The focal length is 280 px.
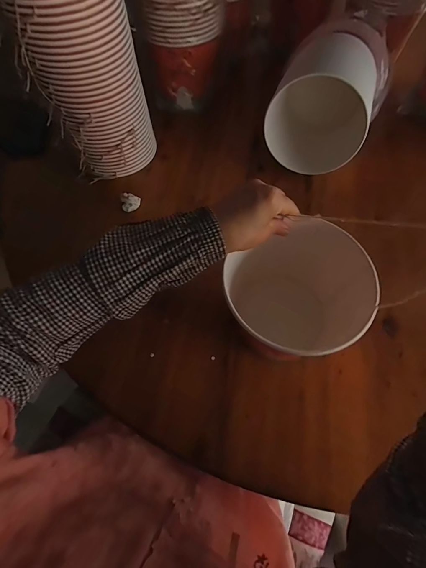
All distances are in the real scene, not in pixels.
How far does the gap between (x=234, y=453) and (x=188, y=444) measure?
2.33 inches

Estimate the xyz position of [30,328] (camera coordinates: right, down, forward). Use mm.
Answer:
(-163, 40, 249)

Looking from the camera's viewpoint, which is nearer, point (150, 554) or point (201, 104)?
point (150, 554)

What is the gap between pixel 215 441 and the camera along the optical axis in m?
0.354

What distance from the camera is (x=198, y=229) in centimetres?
26.8

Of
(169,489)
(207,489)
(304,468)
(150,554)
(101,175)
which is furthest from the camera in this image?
(101,175)

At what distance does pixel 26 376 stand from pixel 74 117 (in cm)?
40.0

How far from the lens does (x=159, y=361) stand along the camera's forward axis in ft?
1.311

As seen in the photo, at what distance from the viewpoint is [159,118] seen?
2.041 ft

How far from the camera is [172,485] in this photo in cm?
39.7

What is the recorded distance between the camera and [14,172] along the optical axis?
562 millimetres

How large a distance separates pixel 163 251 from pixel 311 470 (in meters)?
0.313

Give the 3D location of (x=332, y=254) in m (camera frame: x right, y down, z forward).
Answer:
(0.158, -0.039, 0.366)

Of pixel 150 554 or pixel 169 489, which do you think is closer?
pixel 150 554

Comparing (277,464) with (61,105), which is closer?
(277,464)

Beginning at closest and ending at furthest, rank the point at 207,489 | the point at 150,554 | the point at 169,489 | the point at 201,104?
the point at 150,554 → the point at 169,489 → the point at 207,489 → the point at 201,104

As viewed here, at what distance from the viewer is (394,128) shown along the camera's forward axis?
0.619 metres

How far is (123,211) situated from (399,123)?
2.043ft

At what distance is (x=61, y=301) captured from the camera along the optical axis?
0.838 ft

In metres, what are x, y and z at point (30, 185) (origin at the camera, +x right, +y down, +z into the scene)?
(-0.384, -0.207, 0.588)

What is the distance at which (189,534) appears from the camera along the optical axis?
311mm

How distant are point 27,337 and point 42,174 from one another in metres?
0.481

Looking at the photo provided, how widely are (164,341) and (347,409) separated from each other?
0.264m
